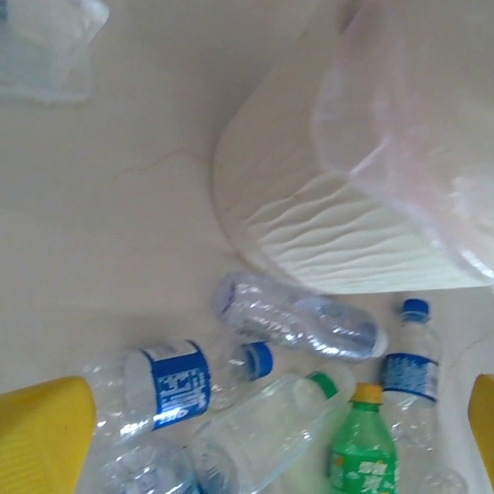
Is the straight-line distance from the robot's fingertips to the blue label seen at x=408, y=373 more than 800 mm? Reply YES or NO.
Answer: NO.
Looking from the small green bottle in the image, is the blue label up or down?
Answer: Up.
Would the small green bottle be described as being to the right of the gripper? Reply YES or NO.
Answer: YES.
After the gripper moves 71 mm in its pointing direction, are the fingertips short of the point level with the small green bottle? Reply YES or NO.
Answer: YES.
